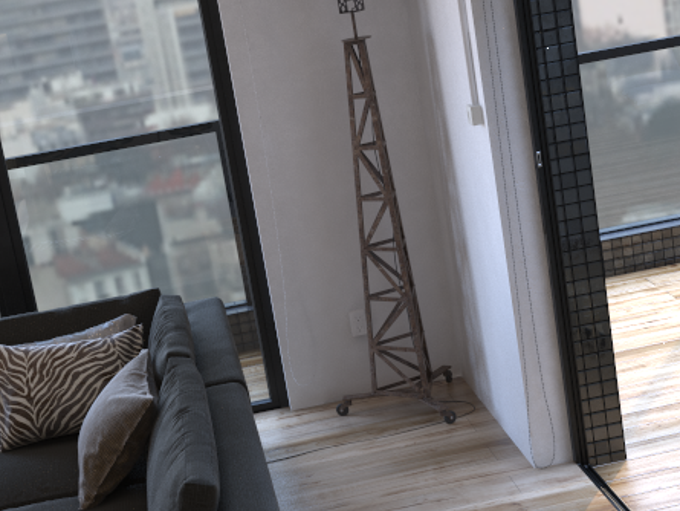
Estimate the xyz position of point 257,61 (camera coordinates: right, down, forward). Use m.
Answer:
(-0.31, -0.72, 5.00)

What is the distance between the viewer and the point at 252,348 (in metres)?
5.33

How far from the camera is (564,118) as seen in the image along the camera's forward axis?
4.20 meters

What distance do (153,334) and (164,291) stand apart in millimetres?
882

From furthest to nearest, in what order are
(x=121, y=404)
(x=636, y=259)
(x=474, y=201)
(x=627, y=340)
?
1. (x=636, y=259)
2. (x=627, y=340)
3. (x=474, y=201)
4. (x=121, y=404)

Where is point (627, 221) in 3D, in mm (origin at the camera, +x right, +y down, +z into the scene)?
(1382, -167, 6553)

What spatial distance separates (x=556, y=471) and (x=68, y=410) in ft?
5.16

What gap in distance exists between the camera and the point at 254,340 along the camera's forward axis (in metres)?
5.32

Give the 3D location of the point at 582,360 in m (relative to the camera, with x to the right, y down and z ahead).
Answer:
(0.78, 0.34, 4.39)

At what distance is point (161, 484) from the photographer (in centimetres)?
326

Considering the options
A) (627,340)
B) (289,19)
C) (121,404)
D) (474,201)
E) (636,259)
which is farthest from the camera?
(636,259)

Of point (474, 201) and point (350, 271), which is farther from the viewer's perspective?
point (350, 271)

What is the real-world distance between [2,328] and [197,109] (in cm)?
112

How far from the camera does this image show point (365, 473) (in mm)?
4625

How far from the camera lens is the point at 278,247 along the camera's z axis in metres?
5.17

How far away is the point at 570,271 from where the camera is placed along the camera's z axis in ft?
14.2

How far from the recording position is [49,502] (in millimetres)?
3877

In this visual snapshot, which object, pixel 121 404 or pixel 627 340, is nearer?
pixel 121 404

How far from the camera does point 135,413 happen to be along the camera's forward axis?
3734 mm

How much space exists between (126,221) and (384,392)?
3.85 ft

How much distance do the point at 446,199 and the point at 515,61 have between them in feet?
3.14

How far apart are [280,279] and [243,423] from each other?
1621mm

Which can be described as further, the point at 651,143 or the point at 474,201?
the point at 651,143
